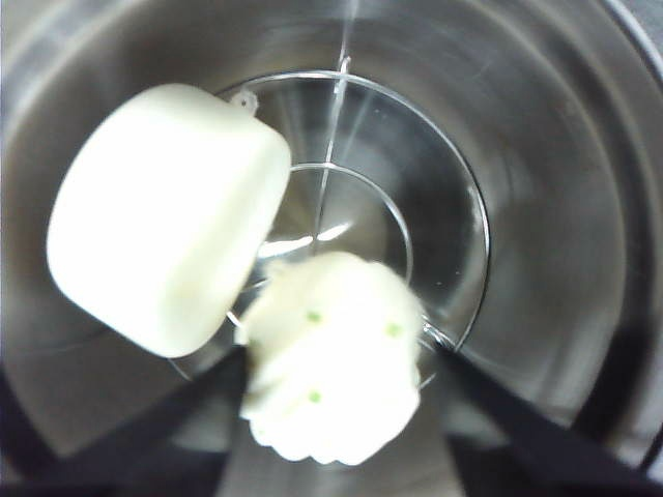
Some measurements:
* **the smooth bun at (167,217) height off gripper centerline, wrist view:** 4.3 centimeters up
* **the smooth bun at (167,217) lateral displacement:** 3.6 centimeters to the left
